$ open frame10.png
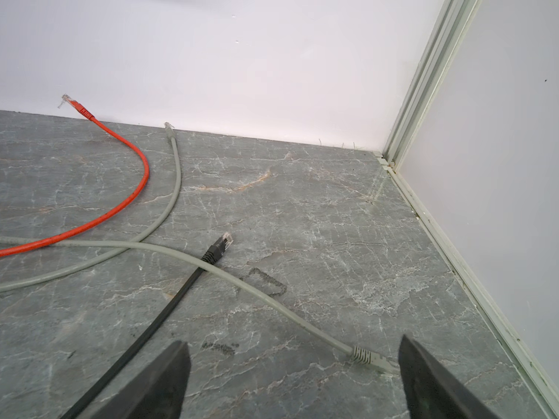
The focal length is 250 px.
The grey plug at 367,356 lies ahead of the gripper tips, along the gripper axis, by 7.0 centimeters.
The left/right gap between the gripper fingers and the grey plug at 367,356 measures 6.2 centimeters to the right.
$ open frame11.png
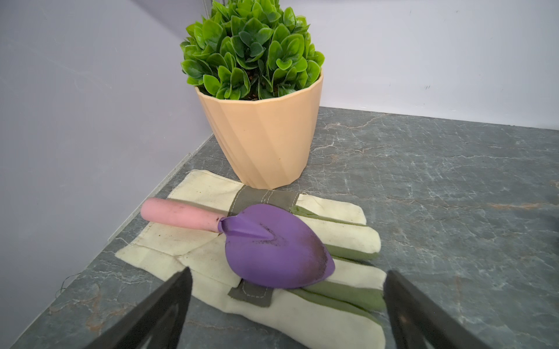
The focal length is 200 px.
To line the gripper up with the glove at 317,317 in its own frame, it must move 7.5 centimeters down.
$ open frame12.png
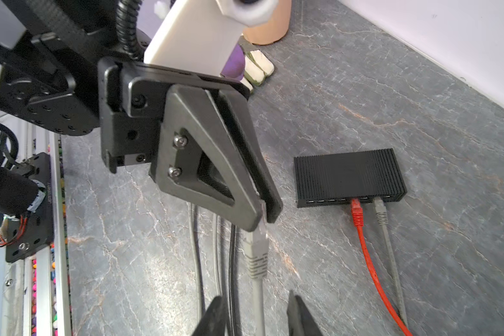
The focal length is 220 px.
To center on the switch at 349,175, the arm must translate right.
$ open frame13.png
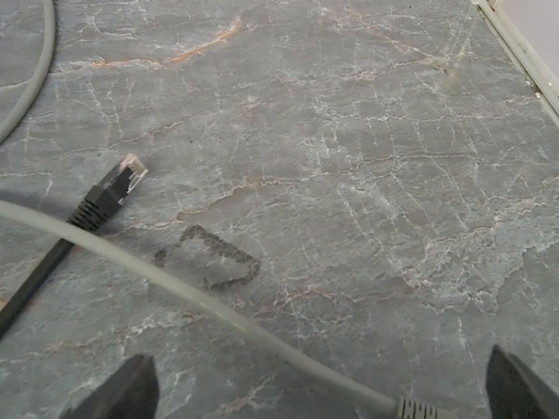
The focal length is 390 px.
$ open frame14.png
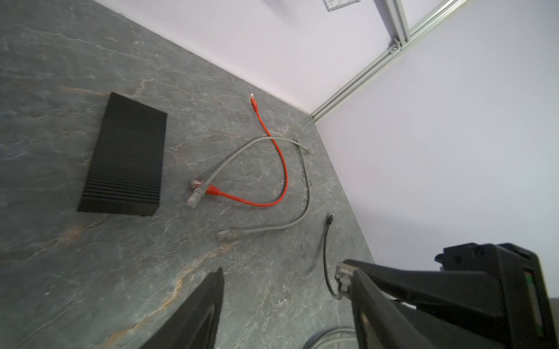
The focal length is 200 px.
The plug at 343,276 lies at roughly 12.3 centimeters from the camera.
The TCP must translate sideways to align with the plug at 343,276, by 3.9 centimeters to the right.
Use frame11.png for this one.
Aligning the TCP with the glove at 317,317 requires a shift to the right.
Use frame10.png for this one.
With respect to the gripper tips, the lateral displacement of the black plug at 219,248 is 7.2 centimeters to the left.
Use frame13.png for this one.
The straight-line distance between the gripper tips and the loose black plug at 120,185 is 13.9 centimeters.
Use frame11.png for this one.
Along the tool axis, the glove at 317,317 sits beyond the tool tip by 2.7 centimeters.
